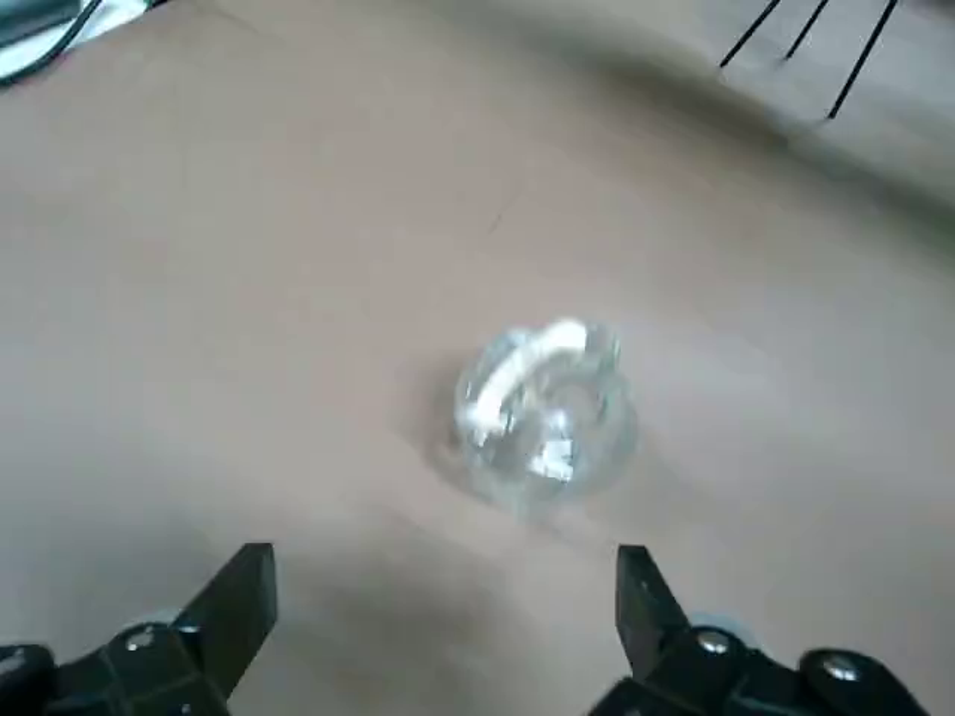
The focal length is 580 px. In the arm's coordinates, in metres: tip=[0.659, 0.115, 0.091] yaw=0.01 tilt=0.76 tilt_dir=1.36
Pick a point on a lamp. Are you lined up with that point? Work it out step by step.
Lamp: at (545, 418)
Spot straight below the gripper: (416, 619)
Offset right in the image ≈ 0.047 m
Offset up in the image ≈ 0.078 m
Image right, in the arm's axes = (cos(yaw), sin(yaw)) = (cos(0.01), sin(0.01)) = (1.000, 0.010)
Image up, in the arm's axes = (-sin(yaw), cos(yaw)) = (-0.010, 1.000)
Move = offset right × image right + offset up × image up = 0.047 × (1.000, 0.010) + 0.078 × (-0.010, 1.000) = (0.046, 0.078) m
Goal = tip + move = (0.659, 0.115) + (0.046, 0.078) = (0.705, 0.193) m
Distance to move = √(0.046² + 0.078²) = 0.091 m
Lined up (within 0.02 m)? 0.091 ≥ 0.02, so no
